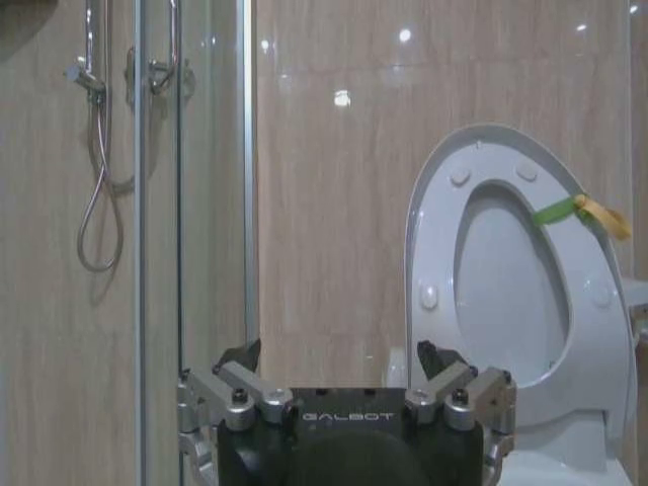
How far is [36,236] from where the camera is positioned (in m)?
1.077

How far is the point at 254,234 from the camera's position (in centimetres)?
103.1

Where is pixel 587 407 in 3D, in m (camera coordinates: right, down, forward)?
(0.469, 0.219, 0.578)

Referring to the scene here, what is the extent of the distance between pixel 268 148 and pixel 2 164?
91.0 cm

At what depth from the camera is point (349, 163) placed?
3.279 feet

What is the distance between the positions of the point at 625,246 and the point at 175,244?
1.164 m

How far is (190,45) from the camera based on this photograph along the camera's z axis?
2.428 ft

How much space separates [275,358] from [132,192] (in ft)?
2.001

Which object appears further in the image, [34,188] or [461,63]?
[34,188]

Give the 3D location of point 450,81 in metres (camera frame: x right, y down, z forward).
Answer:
(0.364, -0.362, 0.958)

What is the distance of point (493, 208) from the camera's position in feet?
2.267

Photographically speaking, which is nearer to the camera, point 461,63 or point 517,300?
point 517,300

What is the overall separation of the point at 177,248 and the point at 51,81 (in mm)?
891

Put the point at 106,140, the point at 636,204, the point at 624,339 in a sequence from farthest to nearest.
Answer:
the point at 106,140 > the point at 636,204 > the point at 624,339

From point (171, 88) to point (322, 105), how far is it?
46.9cm

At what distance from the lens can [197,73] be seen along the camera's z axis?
0.772 metres

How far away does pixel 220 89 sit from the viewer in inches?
34.20

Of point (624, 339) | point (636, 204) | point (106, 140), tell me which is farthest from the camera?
point (106, 140)

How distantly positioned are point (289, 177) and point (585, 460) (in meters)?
0.863

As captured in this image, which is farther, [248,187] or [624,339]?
[248,187]

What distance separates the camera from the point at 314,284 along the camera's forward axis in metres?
1.008

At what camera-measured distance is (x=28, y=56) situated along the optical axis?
1.112m

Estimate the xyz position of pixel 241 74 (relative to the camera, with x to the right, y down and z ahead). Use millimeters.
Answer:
(-261, -394, 1003)
